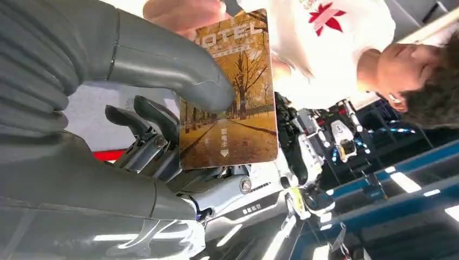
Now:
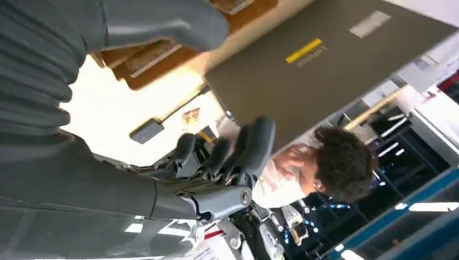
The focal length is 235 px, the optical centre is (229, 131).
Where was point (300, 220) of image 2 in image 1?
[350, 138]
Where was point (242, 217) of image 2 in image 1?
[281, 126]
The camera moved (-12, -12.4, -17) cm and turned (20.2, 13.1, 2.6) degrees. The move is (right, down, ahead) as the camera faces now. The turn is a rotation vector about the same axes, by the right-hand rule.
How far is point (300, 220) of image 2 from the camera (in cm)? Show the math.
Match in image 1: (350, 138)
Lens distortion: small
Corrected for the turn = (350, 138) rotated by (-20.2, -13.1, -2.6) degrees = (296, 217)
Parallax in x = 296 - 300 = -4 px, too small to triangulate
Estimated depth ~ 407.4 cm
